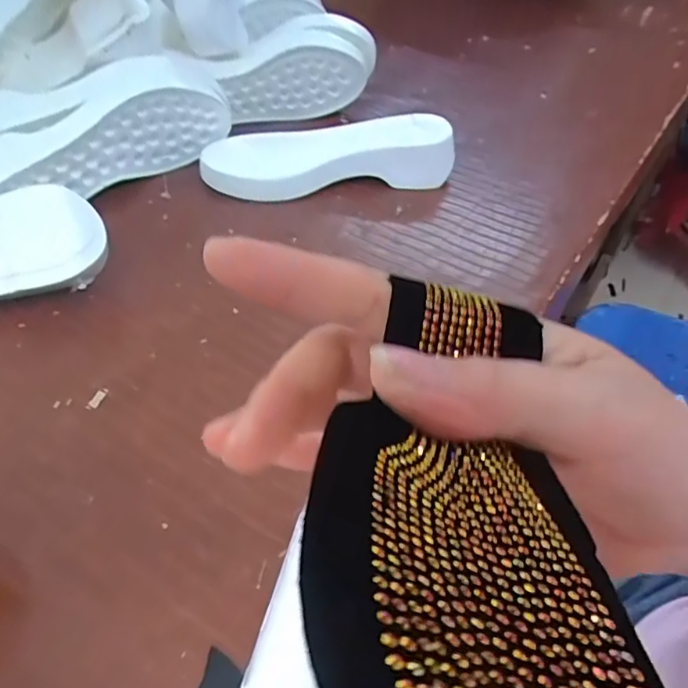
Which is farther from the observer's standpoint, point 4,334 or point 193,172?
point 193,172

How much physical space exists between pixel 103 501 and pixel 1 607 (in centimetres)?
6.9

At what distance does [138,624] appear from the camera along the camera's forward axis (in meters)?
0.283

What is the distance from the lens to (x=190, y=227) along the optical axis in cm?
50.4

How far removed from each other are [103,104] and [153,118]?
0.157 ft

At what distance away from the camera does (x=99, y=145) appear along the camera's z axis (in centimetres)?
48.2

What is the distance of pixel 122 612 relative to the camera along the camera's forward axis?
0.936ft

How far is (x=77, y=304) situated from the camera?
0.432 m

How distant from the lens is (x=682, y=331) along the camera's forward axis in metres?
1.255

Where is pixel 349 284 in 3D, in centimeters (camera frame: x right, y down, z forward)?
(0.2, -1.6, 14.7)

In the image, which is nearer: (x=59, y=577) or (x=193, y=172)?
(x=59, y=577)

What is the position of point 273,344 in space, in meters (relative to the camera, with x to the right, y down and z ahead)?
(-0.054, 0.000, 0.419)

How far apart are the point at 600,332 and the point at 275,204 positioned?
3.237 ft

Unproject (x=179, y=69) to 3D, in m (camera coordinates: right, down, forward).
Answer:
(-0.157, -0.263, 0.526)

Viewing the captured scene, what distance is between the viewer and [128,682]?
0.268 metres

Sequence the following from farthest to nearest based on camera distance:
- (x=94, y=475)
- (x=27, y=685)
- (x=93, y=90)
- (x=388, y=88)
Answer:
(x=388, y=88) > (x=93, y=90) > (x=94, y=475) > (x=27, y=685)

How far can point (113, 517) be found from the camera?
0.317 m

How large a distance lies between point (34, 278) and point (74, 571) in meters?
0.215

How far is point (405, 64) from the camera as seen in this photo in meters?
0.705

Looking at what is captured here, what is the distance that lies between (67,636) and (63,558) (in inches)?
1.59

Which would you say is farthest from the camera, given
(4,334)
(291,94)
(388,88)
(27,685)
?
(388,88)

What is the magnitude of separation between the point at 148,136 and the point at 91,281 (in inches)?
6.62

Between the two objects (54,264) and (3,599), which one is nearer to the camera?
(3,599)
